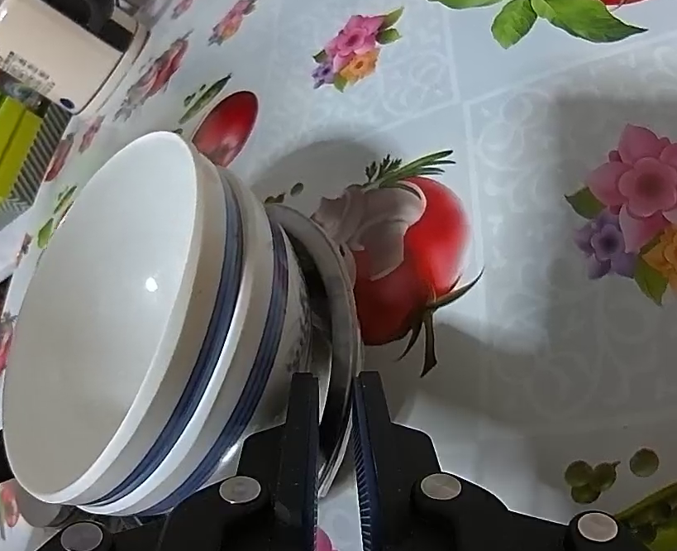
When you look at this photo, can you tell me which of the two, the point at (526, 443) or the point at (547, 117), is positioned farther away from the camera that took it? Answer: the point at (547, 117)
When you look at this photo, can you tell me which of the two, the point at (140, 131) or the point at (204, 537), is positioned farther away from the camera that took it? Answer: the point at (140, 131)
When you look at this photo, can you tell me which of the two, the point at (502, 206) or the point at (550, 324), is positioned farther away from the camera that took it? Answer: the point at (502, 206)
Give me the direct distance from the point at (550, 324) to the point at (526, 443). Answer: ~0.035 m
